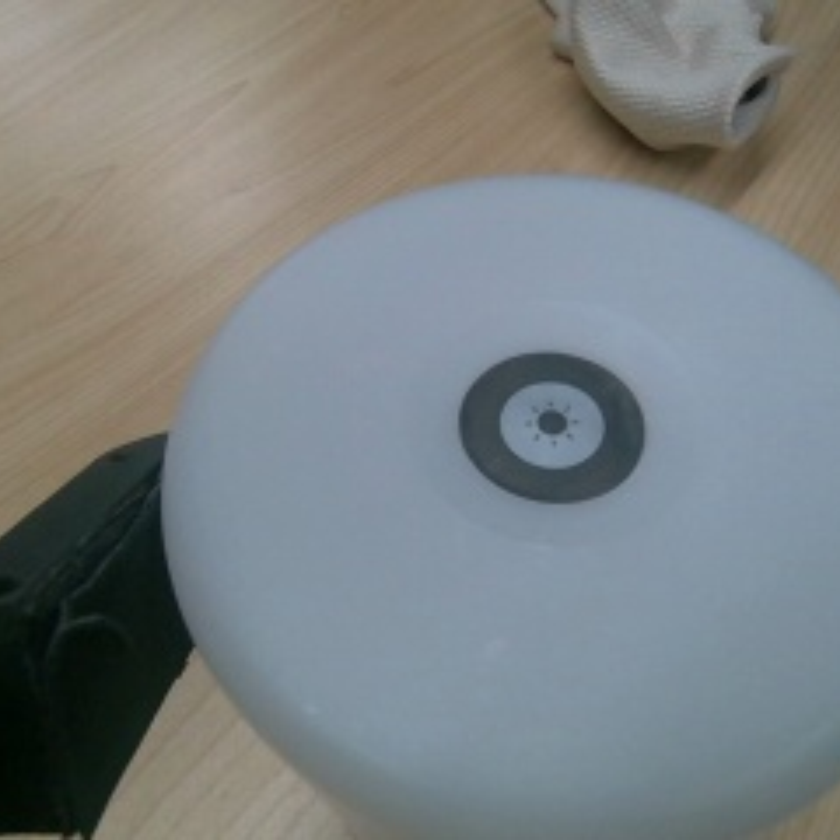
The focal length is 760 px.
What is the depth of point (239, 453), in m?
0.071
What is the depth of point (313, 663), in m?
0.060
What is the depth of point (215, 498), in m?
0.069
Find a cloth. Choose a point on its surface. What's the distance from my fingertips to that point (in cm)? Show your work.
Where the fingertips would meet: at (524, 463), depth ≈ 11.2 cm
Cloth: at (680, 64), depth ≈ 28.2 cm
Ahead = object depth - fingertip depth = 28.2 - 11.2 = 17.0 cm
Right of the fingertips ≈ 7.5 cm
Down from the fingertips ≈ -13.9 cm
Total distance = √(ahead² + right² + down²) = √(17.0² + 7.5² + (-13.9)²) = 23.2 cm
